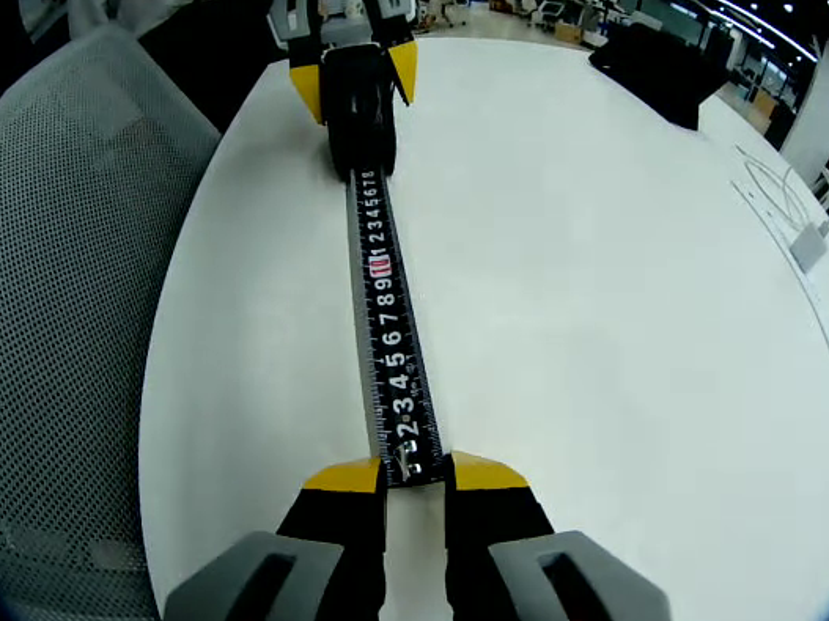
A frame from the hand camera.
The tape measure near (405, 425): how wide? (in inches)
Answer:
0.9 in.
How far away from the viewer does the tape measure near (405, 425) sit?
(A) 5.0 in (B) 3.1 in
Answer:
A
